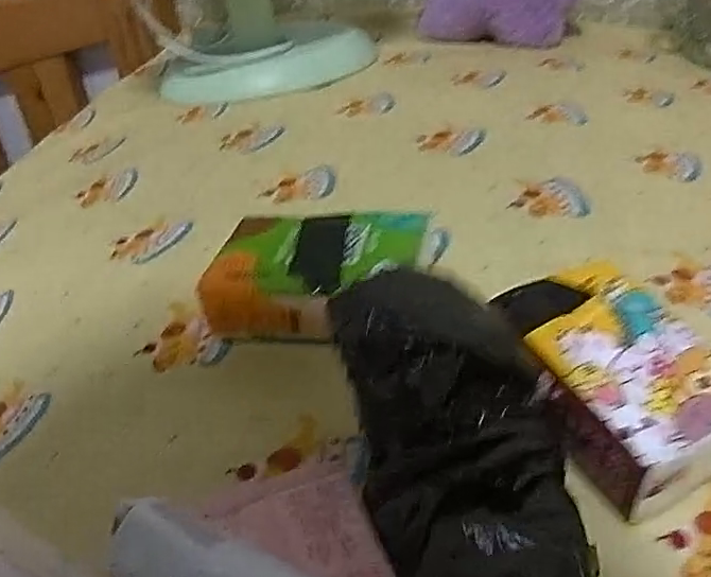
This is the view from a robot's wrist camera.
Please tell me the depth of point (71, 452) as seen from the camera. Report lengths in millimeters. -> approx. 192 millimeters
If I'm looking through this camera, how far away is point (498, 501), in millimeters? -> approx. 131 millimeters
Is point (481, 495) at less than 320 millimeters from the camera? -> yes
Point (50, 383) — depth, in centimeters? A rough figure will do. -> approx. 22 centimeters
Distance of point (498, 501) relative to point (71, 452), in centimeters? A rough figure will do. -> approx. 14 centimeters
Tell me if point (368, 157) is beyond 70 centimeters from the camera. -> no
